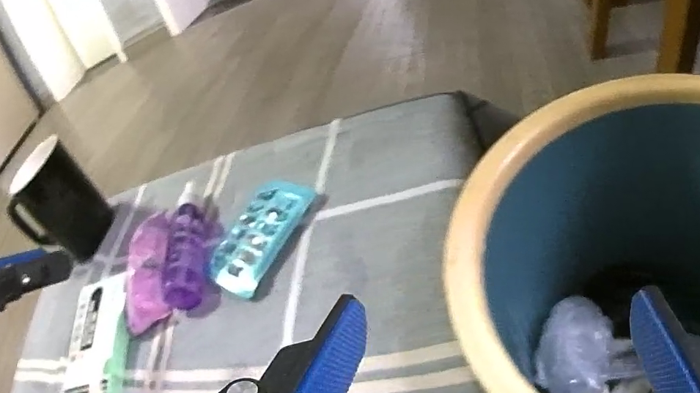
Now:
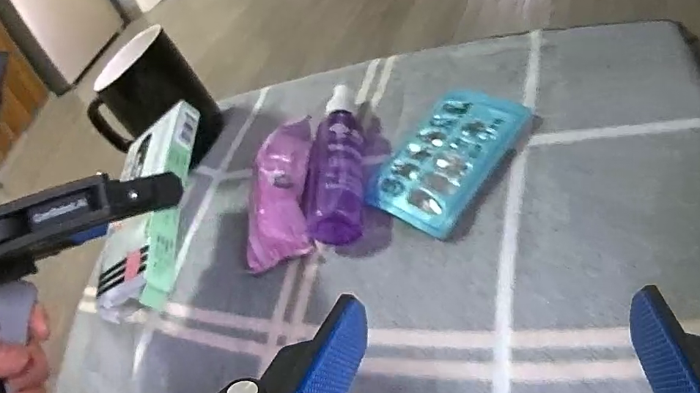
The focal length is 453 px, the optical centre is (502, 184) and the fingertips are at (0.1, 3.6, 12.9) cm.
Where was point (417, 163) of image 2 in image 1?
[236, 242]
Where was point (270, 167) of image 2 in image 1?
[140, 253]
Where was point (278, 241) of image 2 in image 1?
[148, 310]
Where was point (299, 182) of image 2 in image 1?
[161, 263]
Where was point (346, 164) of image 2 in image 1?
[188, 247]
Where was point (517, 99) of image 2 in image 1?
[312, 183]
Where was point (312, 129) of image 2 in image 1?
[168, 221]
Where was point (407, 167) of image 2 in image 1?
[230, 246]
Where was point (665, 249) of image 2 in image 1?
[403, 295]
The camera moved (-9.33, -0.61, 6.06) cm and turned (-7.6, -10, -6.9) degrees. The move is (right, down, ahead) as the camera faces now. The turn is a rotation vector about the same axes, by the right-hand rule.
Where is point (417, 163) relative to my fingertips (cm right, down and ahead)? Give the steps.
Match in image 1: (236, 242)
Lens distortion: too large to triangulate
Estimated depth ≈ 26.0 cm
Right of the camera = (x − centre x) × depth ÷ focal length = (417 − 502) × 26.0 ÷ 453 = -4.9 cm
Down from the camera = (y − centre y) × depth ÷ focal length = (163 − 184) × 26.0 ÷ 453 = -1.2 cm
From the fingertips = (right, down, depth) − fingertips = (-4.9, -1.2, 26.0) − (0.1, 3.6, 12.9) = (-5.0, -4.8, 13.1) cm
Between the fingers? no
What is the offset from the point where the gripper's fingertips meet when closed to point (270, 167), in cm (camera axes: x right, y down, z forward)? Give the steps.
Match in image 1: (140, 253)
Lens distortion: too large to triangulate
Estimated depth ≈ 26.6 cm
Right of the camera ≈ -15.0 cm
Down from the camera ≈ -1.1 cm
From the fingertips = (right, down, depth) − fingertips = (-15.0, -1.1, 26.6) − (0.1, 3.6, 12.9) = (-15.1, -4.7, 13.7) cm
Between the fingers? no
